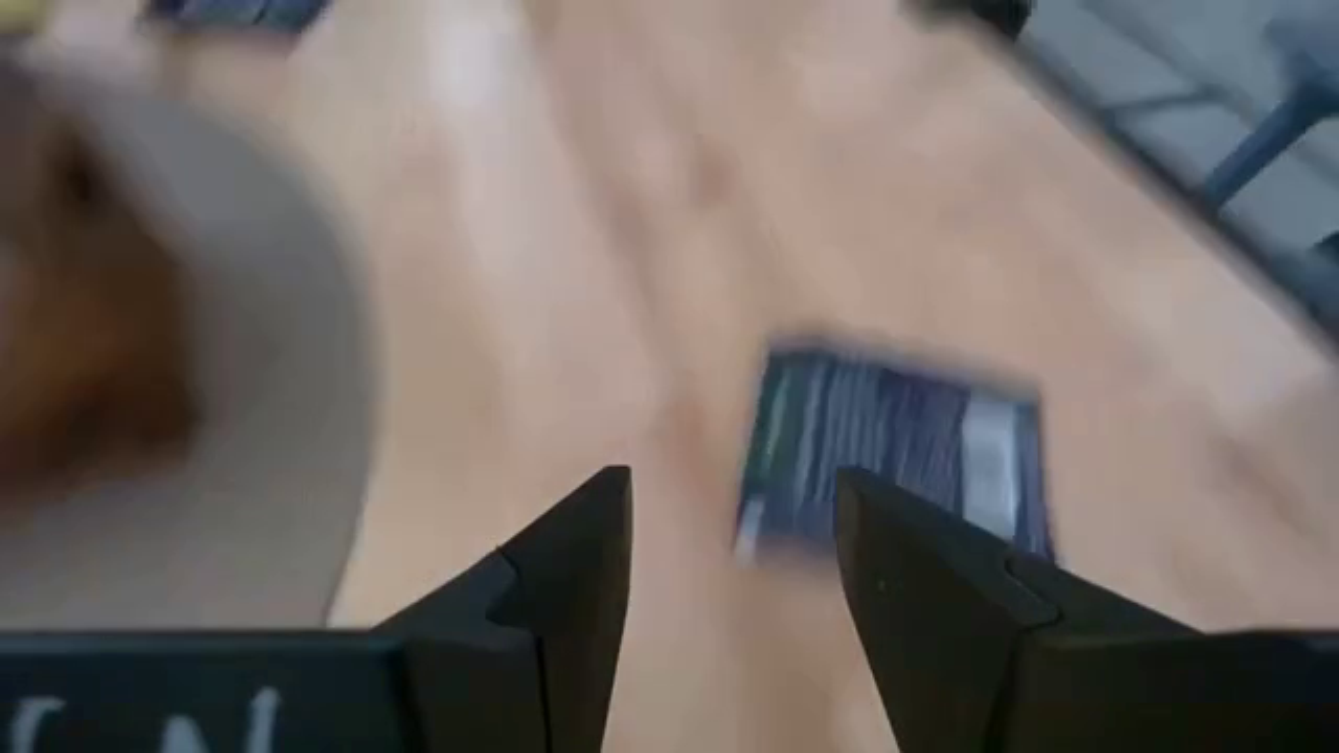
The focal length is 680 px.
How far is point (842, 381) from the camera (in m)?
0.18
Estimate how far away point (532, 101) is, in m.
0.25
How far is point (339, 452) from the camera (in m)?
0.16
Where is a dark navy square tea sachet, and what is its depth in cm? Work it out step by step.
Position in the image: (923, 425)
Opposite edges: (750, 450), (1041, 452)
Size in pixels = √((1041 − 750)² + (452 − 450)²) = 291 px
Actual size ≈ 7.6 cm
Depth = focal length × actual size ÷ size in pixels = 680 × 7.6 ÷ 291 = 17.8 cm
